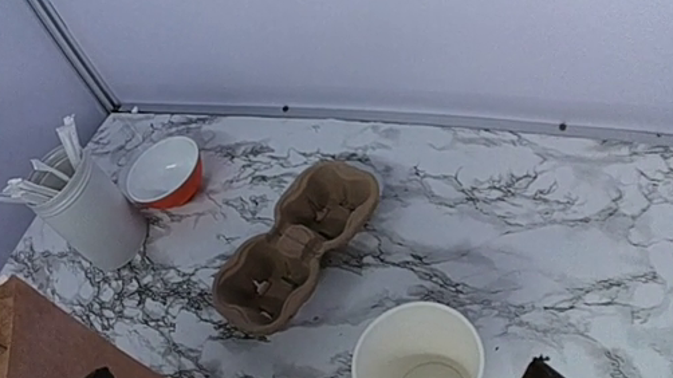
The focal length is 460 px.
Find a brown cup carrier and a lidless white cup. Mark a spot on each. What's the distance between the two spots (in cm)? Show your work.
Brown cup carrier: pixel (267, 278), depth: about 50.0 cm
Lidless white cup: pixel (420, 354), depth: about 35.4 cm
Difference across the image: about 14.3 cm
Depth difference = 50.0 - 35.4 = 14.6 cm
Straight-line distance = sqrt(difference across the image^2 + depth difference^2) = sqrt(14.3^2 + 14.6^2) = 20.4 cm
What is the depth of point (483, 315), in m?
0.406
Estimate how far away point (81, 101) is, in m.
0.876
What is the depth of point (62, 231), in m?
0.527
